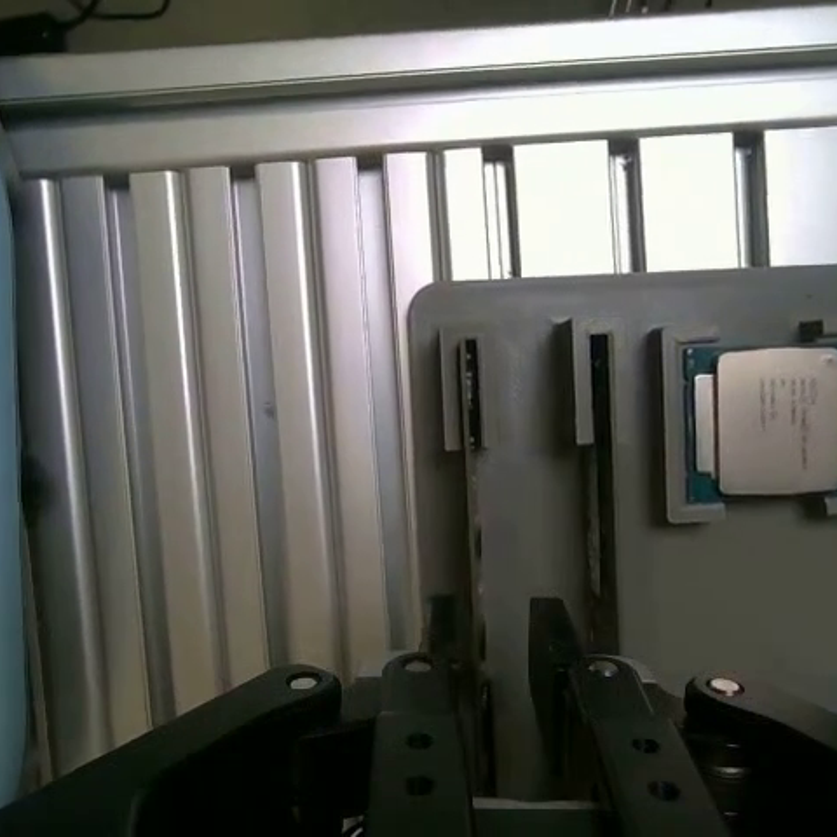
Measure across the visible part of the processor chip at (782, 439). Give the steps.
True span ~ 4.2 cm
Edge pixels: (782, 347), (782, 494)
Span in pixels = 494 - 347 = 147 px
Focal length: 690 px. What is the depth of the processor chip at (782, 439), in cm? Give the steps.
Distance from the camera = focal length * true span / span in pixels = 690 * 4.2 / 147 = 19.7 cm
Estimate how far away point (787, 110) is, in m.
0.213
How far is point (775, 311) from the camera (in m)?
0.209
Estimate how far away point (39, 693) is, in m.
0.221
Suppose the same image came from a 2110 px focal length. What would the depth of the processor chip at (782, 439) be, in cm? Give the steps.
Distance from the camera = focal length * true span / span in pixels = 2110 * 4.2 / 147 = 60.3 cm
